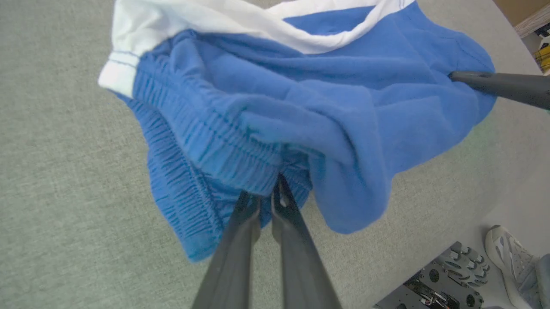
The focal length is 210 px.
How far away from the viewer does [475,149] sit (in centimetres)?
23.4

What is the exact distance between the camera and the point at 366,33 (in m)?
0.217

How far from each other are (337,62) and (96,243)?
220 millimetres

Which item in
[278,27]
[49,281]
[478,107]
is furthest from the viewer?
[478,107]

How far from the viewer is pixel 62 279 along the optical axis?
11.3 cm

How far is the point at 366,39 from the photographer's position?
8.44 inches

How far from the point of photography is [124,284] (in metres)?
0.122

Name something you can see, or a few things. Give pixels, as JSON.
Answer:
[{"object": "gathered elastic waist", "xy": [206, 141]}]

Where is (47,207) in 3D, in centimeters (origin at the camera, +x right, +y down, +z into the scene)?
(-13.4, 2.6, 11.7)

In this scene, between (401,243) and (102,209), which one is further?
(401,243)

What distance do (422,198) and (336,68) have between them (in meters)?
0.147

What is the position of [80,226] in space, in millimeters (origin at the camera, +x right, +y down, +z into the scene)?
(-116, 38, 121)

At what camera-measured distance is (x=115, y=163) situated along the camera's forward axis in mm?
132

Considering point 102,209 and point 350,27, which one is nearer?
point 102,209

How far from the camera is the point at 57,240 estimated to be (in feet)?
0.380

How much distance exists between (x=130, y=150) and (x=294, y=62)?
13.6 cm

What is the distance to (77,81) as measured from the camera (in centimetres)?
13.5

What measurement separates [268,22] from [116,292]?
21.4 cm
